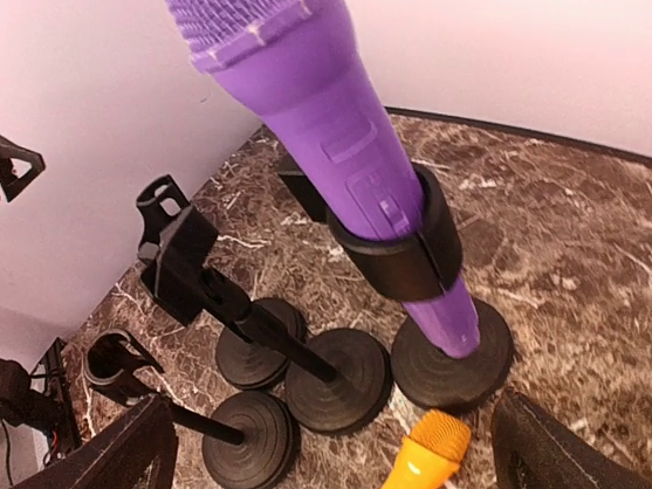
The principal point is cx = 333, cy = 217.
Q1. What would the coordinates of the microphone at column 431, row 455 be in the camera's reference frame (x right, y down, z forward), in millimetres?
A1. (69, 167, 241)

